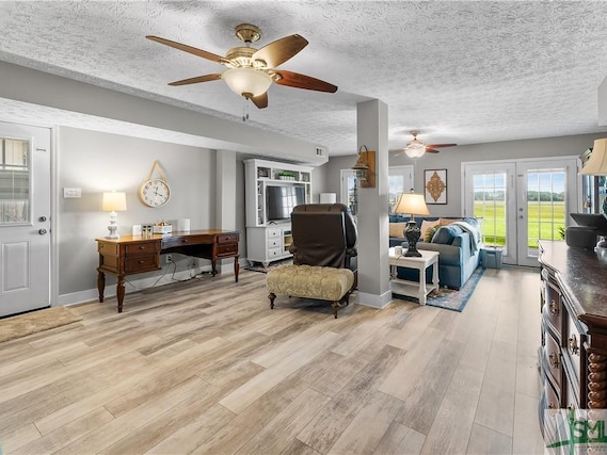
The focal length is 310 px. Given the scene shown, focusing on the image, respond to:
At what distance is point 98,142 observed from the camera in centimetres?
401

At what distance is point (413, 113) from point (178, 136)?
3.11 metres

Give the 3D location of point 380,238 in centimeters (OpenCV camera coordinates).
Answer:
(88, 12, 351)

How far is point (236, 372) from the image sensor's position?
7.37 feet

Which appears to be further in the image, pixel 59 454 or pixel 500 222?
pixel 500 222

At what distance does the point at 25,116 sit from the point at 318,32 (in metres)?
3.13

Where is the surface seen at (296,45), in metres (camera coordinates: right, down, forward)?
(-0.04, -1.04, 1.78)

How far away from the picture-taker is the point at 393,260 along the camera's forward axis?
12.4 feet

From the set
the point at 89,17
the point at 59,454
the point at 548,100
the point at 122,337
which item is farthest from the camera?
the point at 548,100

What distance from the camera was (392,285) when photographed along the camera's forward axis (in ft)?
13.6

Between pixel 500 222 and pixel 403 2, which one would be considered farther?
pixel 500 222

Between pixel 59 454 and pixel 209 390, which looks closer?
pixel 59 454

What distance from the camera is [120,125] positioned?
3.64 metres

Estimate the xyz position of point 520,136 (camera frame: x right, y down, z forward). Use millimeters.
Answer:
(3784, -1580, 5329)

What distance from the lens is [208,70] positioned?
2.79m

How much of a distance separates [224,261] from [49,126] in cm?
287

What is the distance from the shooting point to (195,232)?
180 inches

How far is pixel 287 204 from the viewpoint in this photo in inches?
252

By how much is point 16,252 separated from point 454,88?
16.3ft

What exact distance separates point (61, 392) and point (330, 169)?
22.3 ft

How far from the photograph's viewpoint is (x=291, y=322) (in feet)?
10.4

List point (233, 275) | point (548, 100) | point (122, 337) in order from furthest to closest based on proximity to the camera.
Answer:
point (233, 275)
point (548, 100)
point (122, 337)

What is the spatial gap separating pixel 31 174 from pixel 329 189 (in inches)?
228
